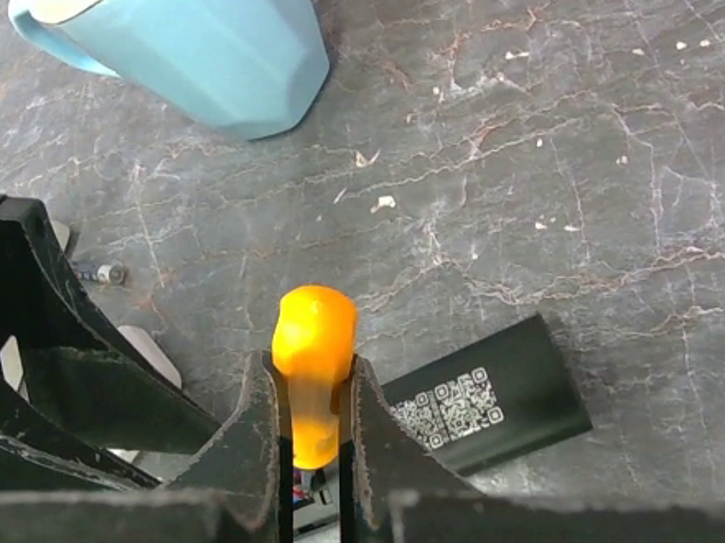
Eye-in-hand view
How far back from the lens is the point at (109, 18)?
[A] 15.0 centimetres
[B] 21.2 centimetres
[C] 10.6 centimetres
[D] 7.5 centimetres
[B]
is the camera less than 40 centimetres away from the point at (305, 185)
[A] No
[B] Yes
[B]
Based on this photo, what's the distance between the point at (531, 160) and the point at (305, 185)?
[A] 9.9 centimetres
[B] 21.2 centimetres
[A]
